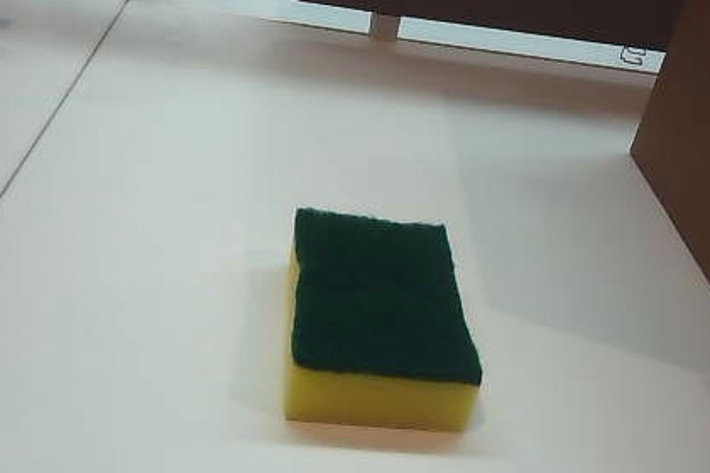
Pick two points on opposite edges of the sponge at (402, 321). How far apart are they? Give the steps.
Actual span ≈ 6.8 cm
Edge pixels: (290, 313), (466, 326)
Apparent span = √((466 - 290)² + (326 - 313)²) = 176 px
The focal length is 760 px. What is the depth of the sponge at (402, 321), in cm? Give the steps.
Distance = focal length · actual span / apparent span = 760 · 6.8 / 176 = 29.4 cm
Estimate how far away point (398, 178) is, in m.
0.445
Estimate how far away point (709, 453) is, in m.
0.300
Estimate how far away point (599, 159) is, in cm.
50.4
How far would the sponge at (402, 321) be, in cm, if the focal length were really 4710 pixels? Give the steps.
Distance = focal length · actual span / apparent span = 4710 · 6.8 / 176 = 182.0 cm
